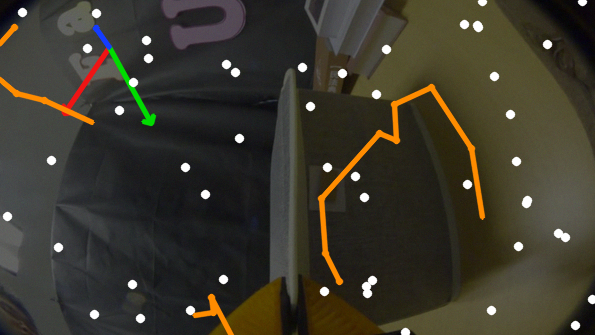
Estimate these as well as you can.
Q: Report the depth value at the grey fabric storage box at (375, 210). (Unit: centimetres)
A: 17.6 cm.
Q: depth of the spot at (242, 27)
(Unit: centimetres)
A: 69.6 cm.
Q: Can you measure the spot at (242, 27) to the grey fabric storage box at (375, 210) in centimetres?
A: 88.1 cm.
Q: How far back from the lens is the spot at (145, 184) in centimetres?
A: 82.6 cm.
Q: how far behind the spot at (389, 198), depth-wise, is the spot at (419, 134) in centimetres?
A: 4.6 cm.
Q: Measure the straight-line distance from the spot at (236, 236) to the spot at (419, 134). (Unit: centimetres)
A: 74.1 cm.
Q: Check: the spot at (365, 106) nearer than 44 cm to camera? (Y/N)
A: Y.
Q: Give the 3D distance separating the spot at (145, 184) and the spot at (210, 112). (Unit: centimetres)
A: 48.5 cm.
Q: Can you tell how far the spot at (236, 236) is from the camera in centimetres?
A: 78.4 cm.
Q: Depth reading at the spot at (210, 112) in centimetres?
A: 101.4 cm.
